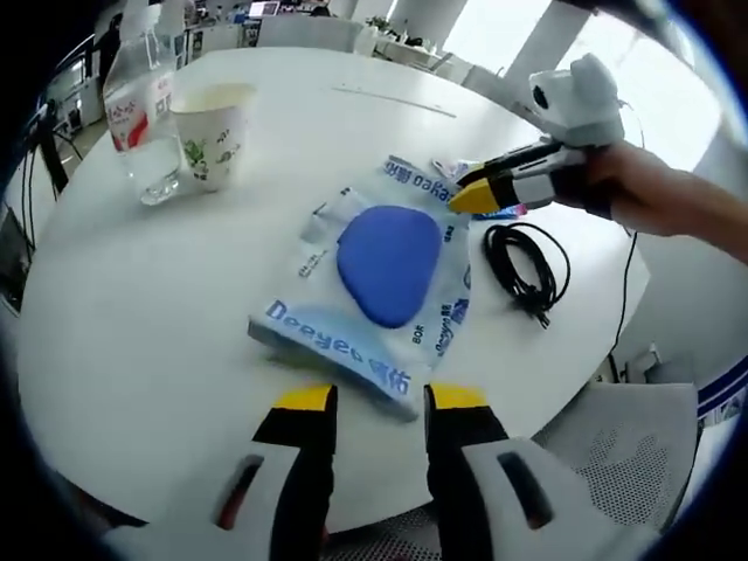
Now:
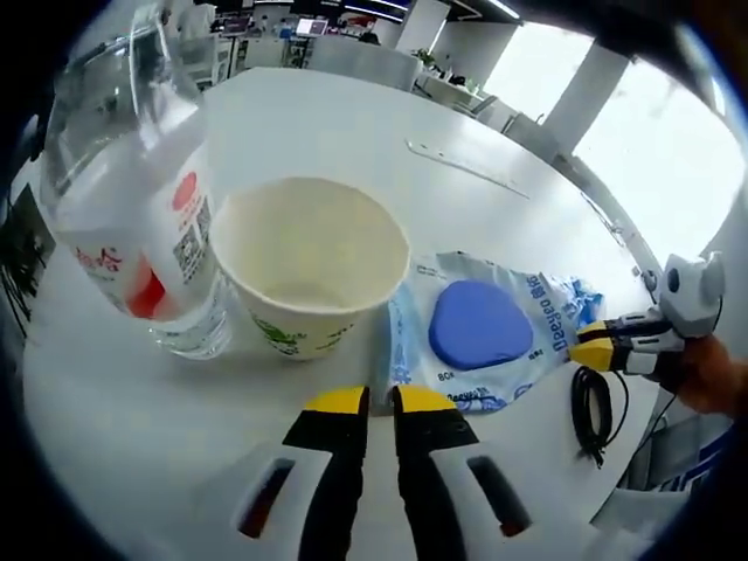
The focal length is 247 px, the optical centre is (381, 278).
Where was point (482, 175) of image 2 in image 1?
[400, 99]
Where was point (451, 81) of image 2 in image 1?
[408, 43]
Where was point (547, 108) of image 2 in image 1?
[507, 61]
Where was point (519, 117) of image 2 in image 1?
[474, 69]
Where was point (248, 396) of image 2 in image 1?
[178, 213]
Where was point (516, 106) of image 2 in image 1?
[472, 61]
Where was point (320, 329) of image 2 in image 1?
[210, 130]
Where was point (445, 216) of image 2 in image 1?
[346, 119]
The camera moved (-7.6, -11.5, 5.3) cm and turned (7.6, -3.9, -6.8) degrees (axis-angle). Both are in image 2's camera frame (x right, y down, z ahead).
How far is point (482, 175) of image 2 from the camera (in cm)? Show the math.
Match in image 1: (400, 99)
Lens distortion: too large to triangulate
Estimated depth: about 39.5 cm
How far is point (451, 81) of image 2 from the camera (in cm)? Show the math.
Match in image 1: (408, 43)
Lens distortion: too large to triangulate
Estimated depth: about 242.2 cm
